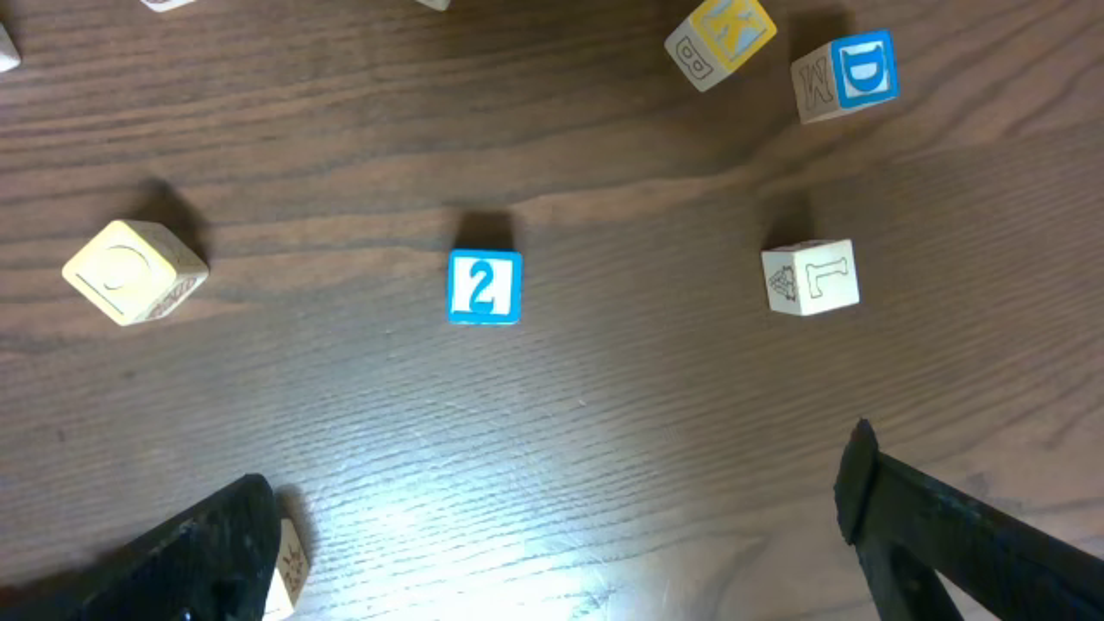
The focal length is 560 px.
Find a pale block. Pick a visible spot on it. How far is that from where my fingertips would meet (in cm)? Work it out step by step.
Where the fingertips would meet: at (545, 513), depth ≈ 9.5 cm
Pale block: at (135, 269), depth ≈ 20.9 cm
Forward = object depth − fingertip depth = 20.9 − 9.5 = 11.4 cm
Right of the fingertips ≈ -15.5 cm
Down from the fingertips ≈ -4.9 cm
Total distance = √(forward² + right² + down²) = √(11.4² + (-15.5)² + (-4.9)²) = 19.9 cm
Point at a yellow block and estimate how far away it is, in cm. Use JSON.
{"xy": [733, 43], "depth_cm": 23.7}
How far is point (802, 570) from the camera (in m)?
0.302
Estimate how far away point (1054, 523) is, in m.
0.324
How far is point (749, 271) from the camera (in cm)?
28.0
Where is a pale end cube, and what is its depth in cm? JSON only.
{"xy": [294, 568], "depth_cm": 24.4}
